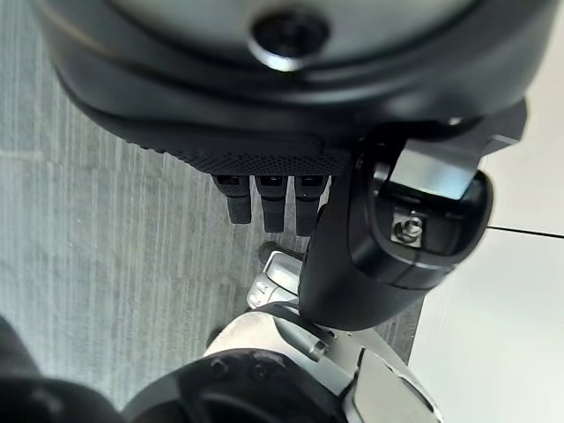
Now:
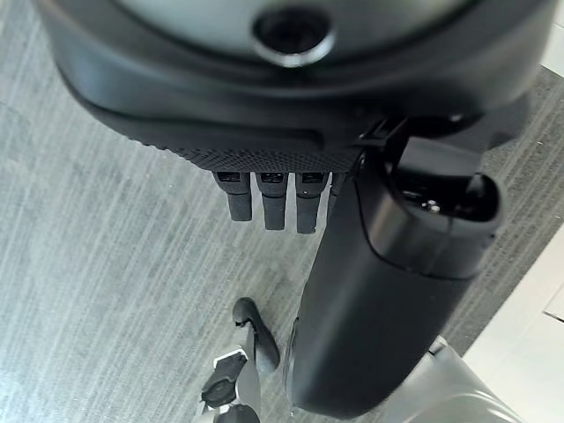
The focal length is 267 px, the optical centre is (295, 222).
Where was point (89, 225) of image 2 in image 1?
[38, 312]
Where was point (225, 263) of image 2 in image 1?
[178, 298]
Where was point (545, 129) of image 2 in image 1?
hidden
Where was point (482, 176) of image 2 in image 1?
on the gripper
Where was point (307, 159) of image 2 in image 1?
on the gripper
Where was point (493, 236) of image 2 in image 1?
on the gripper
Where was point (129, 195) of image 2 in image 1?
[61, 269]
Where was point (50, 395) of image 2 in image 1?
out of view
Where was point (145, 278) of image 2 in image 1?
[111, 342]
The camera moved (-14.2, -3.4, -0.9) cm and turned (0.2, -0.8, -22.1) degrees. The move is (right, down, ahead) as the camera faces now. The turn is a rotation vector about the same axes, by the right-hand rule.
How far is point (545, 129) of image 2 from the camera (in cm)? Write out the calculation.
In image 1: hidden, so can't triangulate
Depth by eye ≈ 51.5 cm
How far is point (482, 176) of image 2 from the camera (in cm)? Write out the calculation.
In image 1: it moves with the camera, so can't triangulate
Depth by eye ≈ 6.9 cm
